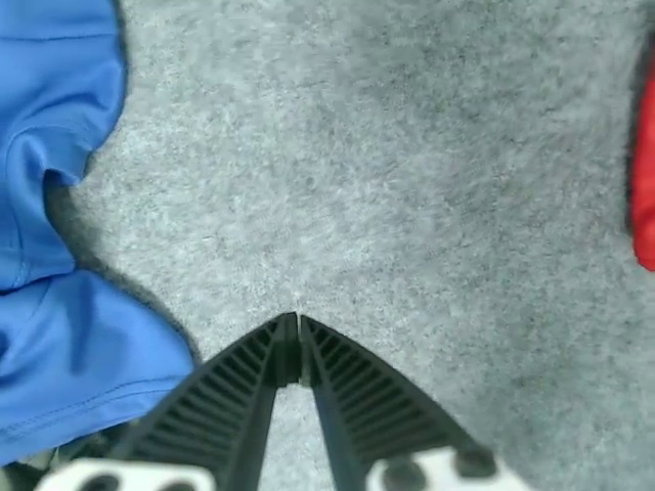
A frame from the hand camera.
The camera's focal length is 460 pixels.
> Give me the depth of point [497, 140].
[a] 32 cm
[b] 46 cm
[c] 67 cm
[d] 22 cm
[d] 22 cm
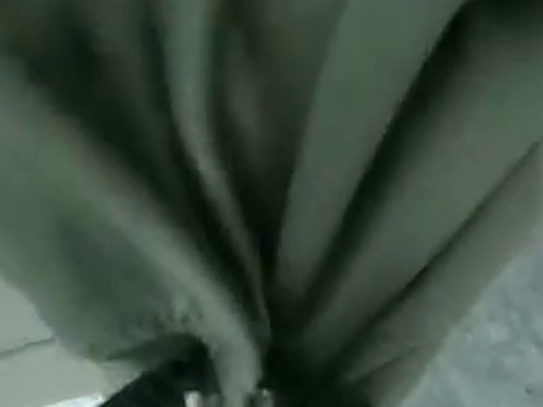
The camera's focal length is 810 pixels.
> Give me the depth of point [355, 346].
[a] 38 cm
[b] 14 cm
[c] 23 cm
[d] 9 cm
[b] 14 cm
